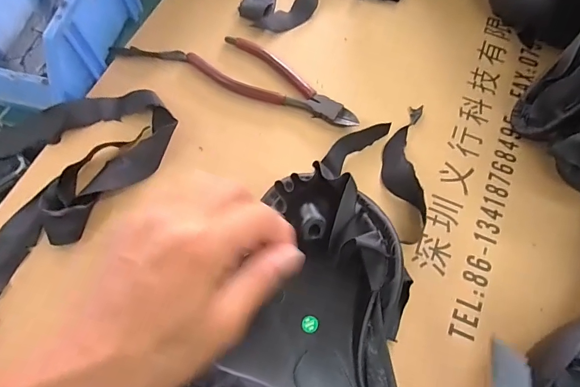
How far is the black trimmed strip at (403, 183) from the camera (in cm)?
32.9
